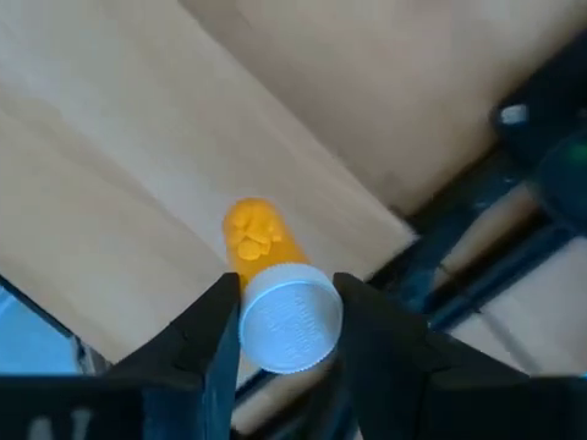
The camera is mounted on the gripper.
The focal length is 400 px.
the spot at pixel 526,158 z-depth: 23.8 cm
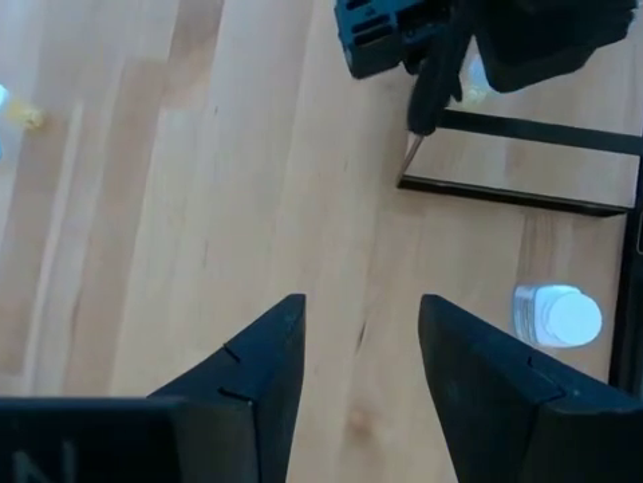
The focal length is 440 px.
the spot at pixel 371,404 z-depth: 40.9 cm
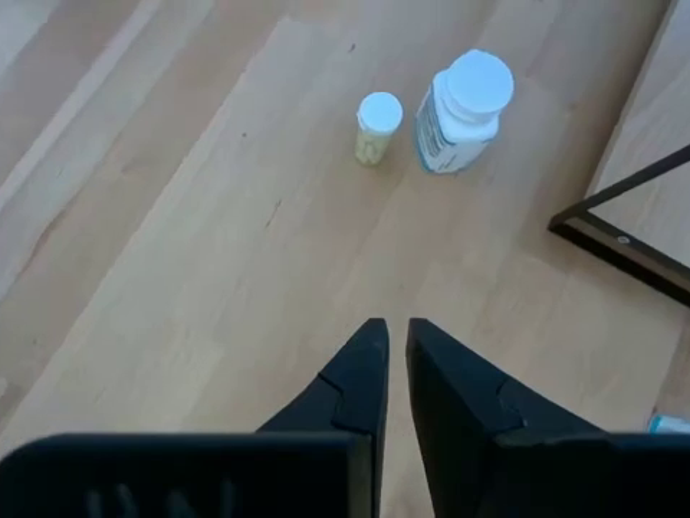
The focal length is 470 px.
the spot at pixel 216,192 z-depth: 32.4 cm
